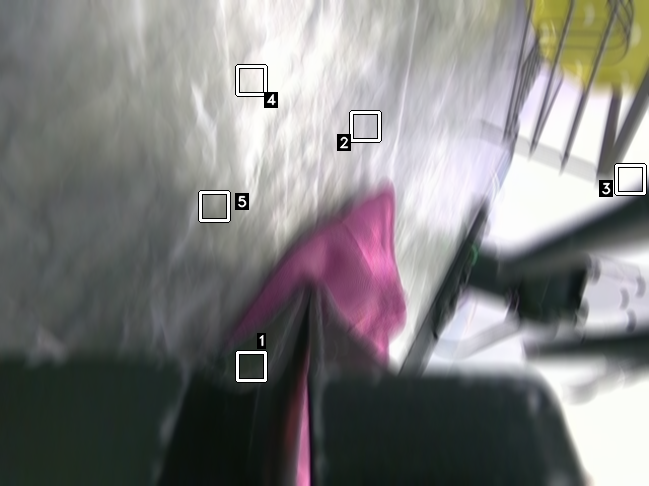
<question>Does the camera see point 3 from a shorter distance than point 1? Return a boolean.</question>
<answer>false</answer>
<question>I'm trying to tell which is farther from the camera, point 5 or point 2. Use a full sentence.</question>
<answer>Looking at point 5 and point 2, the one further back is point 2.</answer>
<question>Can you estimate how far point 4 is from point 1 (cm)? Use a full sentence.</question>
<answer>A straight line from point 1 to point 4 would be 7.0 cm long.</answer>
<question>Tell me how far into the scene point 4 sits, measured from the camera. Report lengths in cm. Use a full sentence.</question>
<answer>The estimated depth of point 4 from the camera is 10.1 cm.</answer>
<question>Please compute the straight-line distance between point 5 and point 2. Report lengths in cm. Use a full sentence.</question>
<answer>As the crow flies, point 5 to point 2 is 8.7 cm.</answer>
